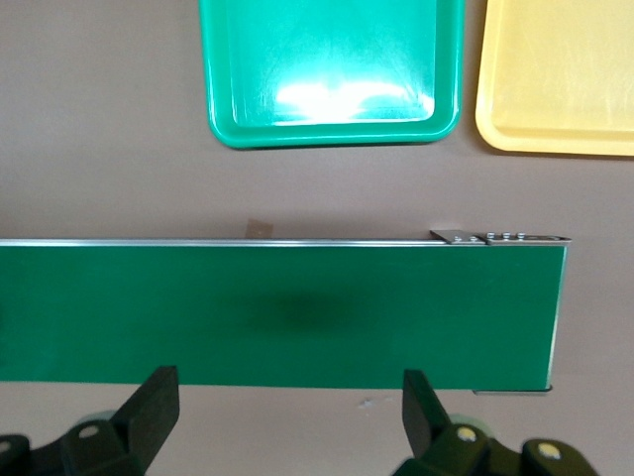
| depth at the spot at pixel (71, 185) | 43.0 centimetres |
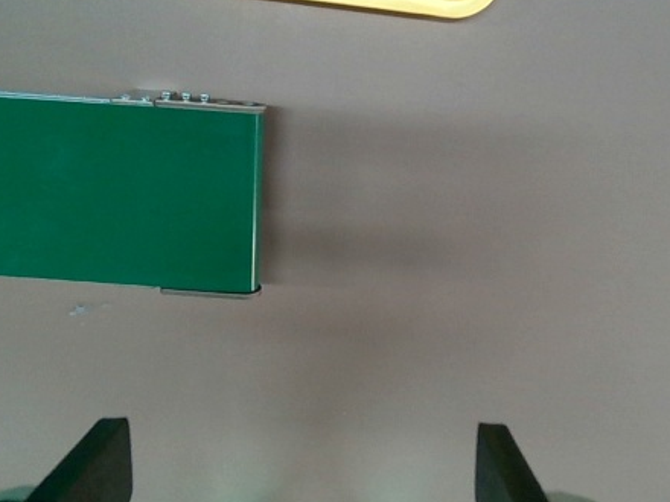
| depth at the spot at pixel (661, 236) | 54.1 centimetres |
